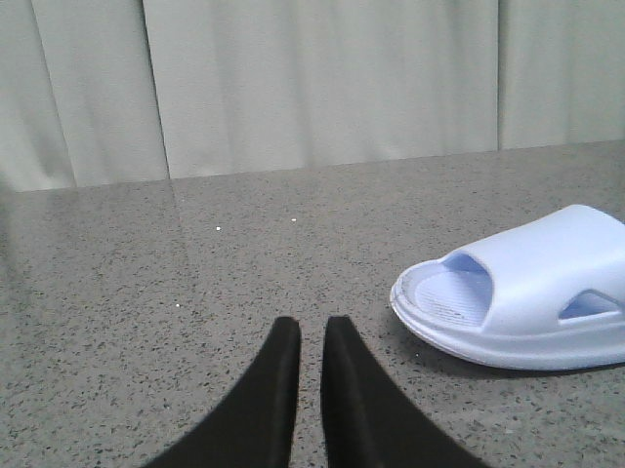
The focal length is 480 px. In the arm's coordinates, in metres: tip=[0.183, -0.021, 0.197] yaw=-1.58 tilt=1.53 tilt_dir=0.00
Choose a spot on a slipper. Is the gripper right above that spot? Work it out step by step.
Slipper: pixel (528, 296)
Going straight down, the gripper lands: below the image
Offset right in the image: about 0.102 m
Offset up in the image: about 0.106 m
Image right, in the arm's axes = (cos(yaw), sin(yaw)) = (cos(-1.58), sin(-1.58)) = (-0.009, -1.000)
Image up, in the arm's axes = (-sin(yaw), cos(yaw)) = (1.000, -0.009)
Move = offset right * image right + offset up * image up = 0.102 * (-0.009, -1.000) + 0.106 * (1.000, -0.009) = (0.105, -0.103) m
New position = tip + move = (0.183, -0.021) + (0.105, -0.103) = (0.288, -0.124) m
Length of the move = sqrt(0.105^2 + (-0.103)^2) = 0.147 m
Lined up (within 0.02 m)? 0.147 >= 0.02, so no
